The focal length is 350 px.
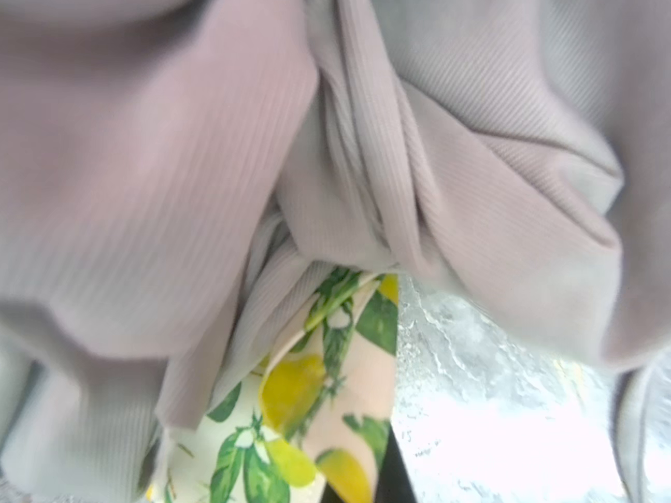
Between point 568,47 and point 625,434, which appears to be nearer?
point 568,47

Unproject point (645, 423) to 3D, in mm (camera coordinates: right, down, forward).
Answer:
(120, 62, 128)

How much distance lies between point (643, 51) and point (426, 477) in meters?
0.159

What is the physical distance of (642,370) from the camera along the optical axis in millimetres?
125

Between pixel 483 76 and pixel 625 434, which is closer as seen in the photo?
pixel 483 76

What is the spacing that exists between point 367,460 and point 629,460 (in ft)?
0.419

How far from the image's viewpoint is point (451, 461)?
0.149 metres

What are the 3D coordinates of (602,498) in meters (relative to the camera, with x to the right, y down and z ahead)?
(0.107, 0.092, 0.136)

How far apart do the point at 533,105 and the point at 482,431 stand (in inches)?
4.98

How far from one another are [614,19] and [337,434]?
0.322 feet

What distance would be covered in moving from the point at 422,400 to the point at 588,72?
126mm

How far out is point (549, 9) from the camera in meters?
0.064

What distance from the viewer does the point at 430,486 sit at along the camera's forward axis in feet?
0.503

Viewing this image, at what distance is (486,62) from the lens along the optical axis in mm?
67

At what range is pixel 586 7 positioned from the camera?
62 mm

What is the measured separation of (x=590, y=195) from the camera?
0.068 m

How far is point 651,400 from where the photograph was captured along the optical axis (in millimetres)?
126

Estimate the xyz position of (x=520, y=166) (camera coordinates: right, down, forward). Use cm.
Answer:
(3.8, -1.6, 6.7)

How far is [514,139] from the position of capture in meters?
0.069

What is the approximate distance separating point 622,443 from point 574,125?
13.0cm
